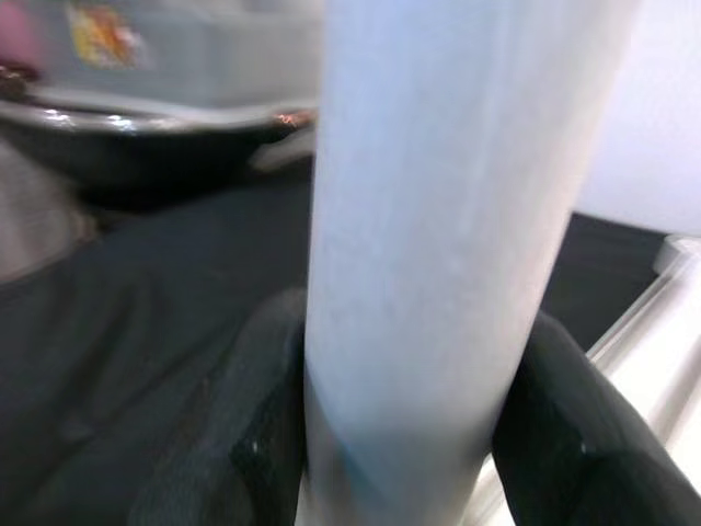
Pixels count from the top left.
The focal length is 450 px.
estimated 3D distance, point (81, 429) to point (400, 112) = 21.7 centimeters
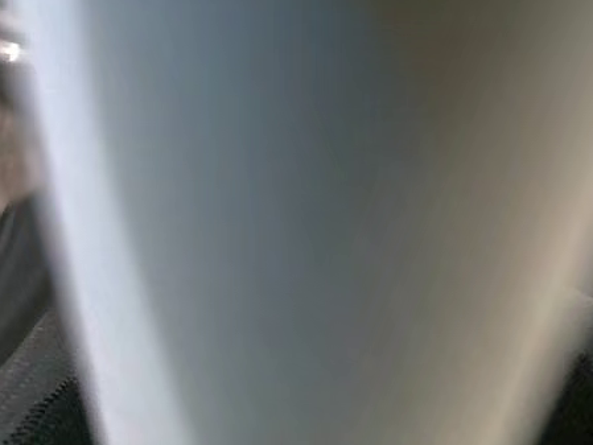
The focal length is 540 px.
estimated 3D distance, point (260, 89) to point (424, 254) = 2.2 centimeters
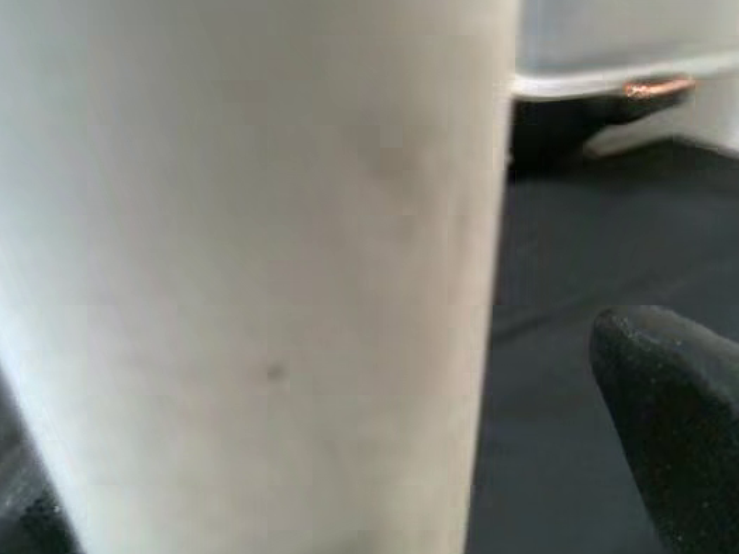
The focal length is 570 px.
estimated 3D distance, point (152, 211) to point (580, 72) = 51.1 centimeters
